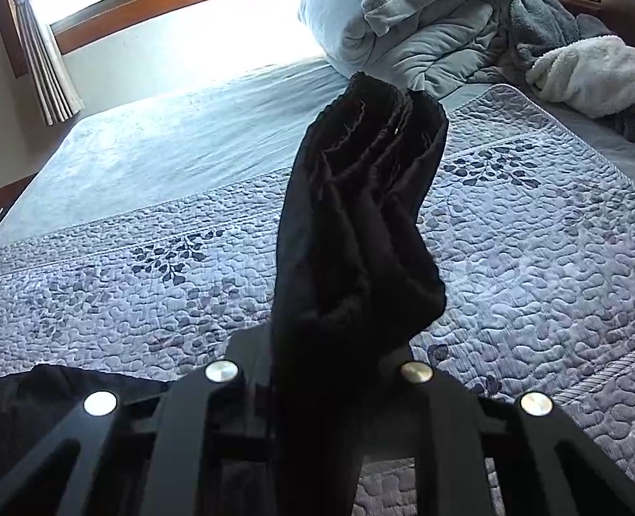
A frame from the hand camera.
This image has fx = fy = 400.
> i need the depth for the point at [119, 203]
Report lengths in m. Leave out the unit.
0.887
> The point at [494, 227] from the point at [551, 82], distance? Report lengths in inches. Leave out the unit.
18.2
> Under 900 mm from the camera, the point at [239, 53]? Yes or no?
no
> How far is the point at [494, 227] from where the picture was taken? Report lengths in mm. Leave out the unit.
539
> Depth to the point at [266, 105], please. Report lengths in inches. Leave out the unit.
45.9
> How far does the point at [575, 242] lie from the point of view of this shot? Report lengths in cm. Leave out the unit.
46.9
